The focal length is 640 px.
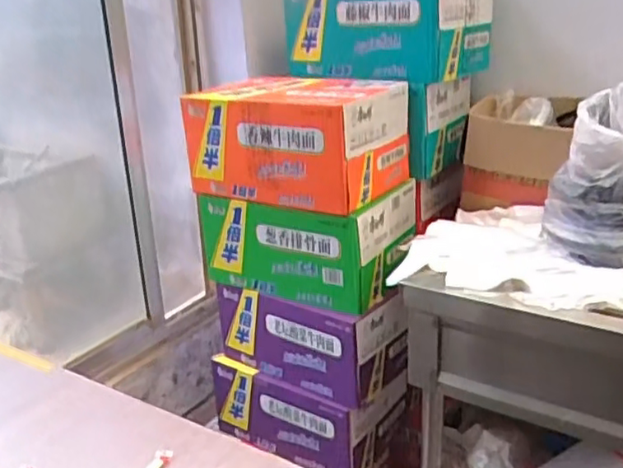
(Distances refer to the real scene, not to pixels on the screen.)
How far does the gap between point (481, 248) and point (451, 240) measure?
62mm

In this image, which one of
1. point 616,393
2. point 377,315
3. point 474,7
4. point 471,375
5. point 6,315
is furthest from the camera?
point 6,315

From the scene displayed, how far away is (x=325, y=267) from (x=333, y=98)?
348 mm

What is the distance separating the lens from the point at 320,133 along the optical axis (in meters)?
1.222

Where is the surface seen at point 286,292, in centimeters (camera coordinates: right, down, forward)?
(-5.4, 12.8, 141.3)

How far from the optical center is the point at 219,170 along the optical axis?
1414 mm

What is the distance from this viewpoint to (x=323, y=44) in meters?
1.492

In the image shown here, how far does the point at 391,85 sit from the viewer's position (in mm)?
1329

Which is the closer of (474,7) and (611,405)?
(611,405)

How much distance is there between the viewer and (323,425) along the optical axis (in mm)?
1473

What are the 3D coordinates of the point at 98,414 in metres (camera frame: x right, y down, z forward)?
(-0.303, 0.255, 0.910)

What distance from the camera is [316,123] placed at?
1216 mm

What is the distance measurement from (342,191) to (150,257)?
65.9 cm

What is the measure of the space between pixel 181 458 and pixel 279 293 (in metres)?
0.639

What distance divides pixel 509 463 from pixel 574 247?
62.5cm

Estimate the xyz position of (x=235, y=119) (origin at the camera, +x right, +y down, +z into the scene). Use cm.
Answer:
(-15.8, -23.7, 133.5)

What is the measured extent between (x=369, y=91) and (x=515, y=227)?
0.441m

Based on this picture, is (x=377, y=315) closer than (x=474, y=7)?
Yes

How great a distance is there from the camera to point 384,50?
4.703ft

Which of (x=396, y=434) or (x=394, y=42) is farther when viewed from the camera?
(x=396, y=434)

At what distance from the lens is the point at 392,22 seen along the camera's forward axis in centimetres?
138.5

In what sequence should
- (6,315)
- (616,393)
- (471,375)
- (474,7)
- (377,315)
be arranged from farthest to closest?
(6,315), (474,7), (377,315), (471,375), (616,393)

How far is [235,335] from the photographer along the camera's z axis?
1.594 m
